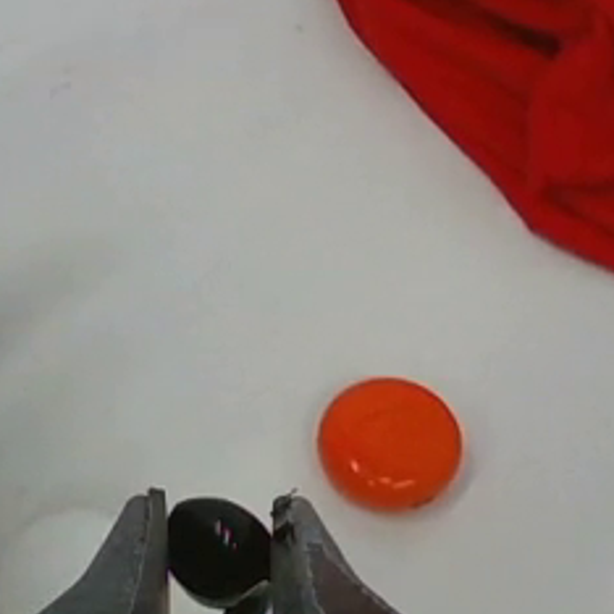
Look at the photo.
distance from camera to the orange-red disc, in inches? 13.5
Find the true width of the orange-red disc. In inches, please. 1.9
